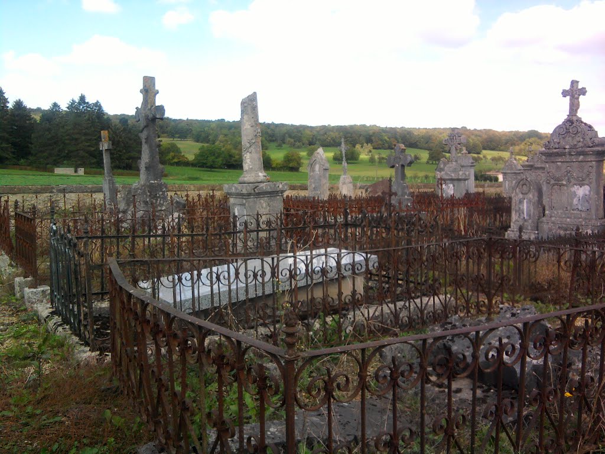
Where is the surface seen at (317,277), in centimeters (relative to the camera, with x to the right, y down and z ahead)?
(19, 63, 603)

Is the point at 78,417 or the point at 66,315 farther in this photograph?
the point at 66,315

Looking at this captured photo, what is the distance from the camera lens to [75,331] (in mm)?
5074

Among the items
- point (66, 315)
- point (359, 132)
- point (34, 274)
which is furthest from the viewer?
point (359, 132)

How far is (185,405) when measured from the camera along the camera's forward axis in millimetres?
2438

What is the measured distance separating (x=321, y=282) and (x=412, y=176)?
1213 inches

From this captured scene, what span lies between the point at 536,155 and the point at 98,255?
14.3 m

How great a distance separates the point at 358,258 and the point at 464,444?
3.64 metres

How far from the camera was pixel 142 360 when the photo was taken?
295 cm

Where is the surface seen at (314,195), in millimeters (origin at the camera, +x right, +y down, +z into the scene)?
(531, -1387, 21125)

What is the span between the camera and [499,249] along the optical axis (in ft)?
22.6

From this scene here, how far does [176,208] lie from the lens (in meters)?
13.1

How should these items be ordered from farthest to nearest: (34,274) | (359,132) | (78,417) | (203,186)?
(359,132) → (203,186) → (34,274) → (78,417)

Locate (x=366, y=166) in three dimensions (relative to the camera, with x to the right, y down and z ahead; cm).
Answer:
(495, -472, 3750)

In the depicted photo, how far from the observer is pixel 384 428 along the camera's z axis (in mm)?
2936

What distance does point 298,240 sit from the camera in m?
8.95

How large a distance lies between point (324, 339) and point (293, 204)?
8.23 m

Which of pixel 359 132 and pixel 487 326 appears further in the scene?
pixel 359 132

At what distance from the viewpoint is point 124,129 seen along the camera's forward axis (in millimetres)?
31203

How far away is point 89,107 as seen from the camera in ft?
111

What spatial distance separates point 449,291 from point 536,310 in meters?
1.27

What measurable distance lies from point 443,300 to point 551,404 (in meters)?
3.34

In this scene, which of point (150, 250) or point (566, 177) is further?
point (566, 177)
